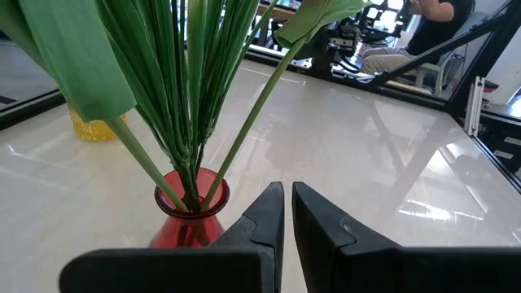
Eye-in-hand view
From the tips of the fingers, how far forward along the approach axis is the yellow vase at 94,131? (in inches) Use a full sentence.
In the gripper's forward direction, the gap from the tips to the yellow vase at 94,131 measures 8.7 inches.
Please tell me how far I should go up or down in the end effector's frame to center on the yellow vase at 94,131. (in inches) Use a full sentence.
The TCP, moving up or down in the end effector's frame to center on the yellow vase at 94,131, needs to go 1.4 inches down.
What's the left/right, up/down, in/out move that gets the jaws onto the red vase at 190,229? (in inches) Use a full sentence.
Along the gripper's own axes, the red vase at 190,229 is offset from the fingertips by 2.1 inches to the left, 1.6 inches down and 1.2 inches forward.
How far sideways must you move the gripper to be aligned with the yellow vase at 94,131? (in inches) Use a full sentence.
Compared with the fingertips, the yellow vase at 94,131 sits off to the side by 8.8 inches to the left.
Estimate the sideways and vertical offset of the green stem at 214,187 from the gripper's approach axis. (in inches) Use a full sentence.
Aligning the claw with the green stem at 214,187 in gripper coordinates takes 1.6 inches to the left and 0.8 inches down.
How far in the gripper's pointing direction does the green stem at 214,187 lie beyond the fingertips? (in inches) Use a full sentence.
The forward offset of the green stem at 214,187 from the gripper's fingertips along the tool axis is 1.7 inches.
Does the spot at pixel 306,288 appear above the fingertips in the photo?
No.
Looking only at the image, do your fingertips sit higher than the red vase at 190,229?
Yes.
